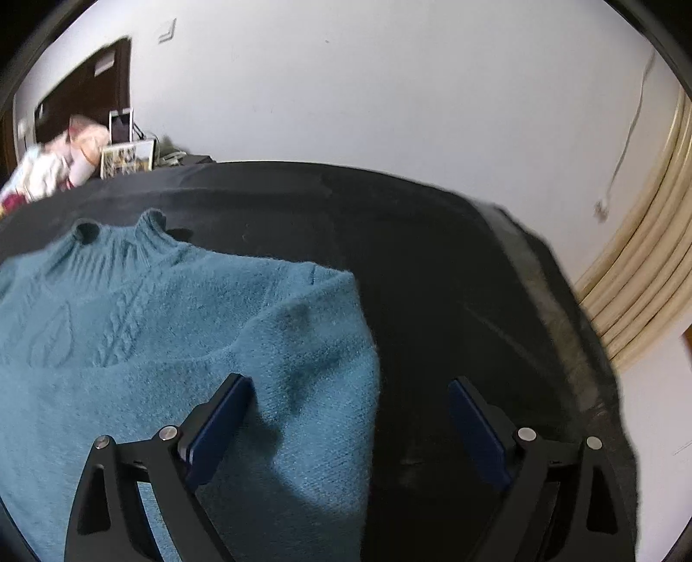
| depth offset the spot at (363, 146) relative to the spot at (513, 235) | 43 centimeters |
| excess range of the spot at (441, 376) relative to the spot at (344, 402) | 4 centimeters |
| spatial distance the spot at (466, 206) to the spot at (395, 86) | 53 centimeters |
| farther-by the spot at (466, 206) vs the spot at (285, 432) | 17 centimeters |
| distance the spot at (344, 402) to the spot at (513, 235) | 27 centimeters |
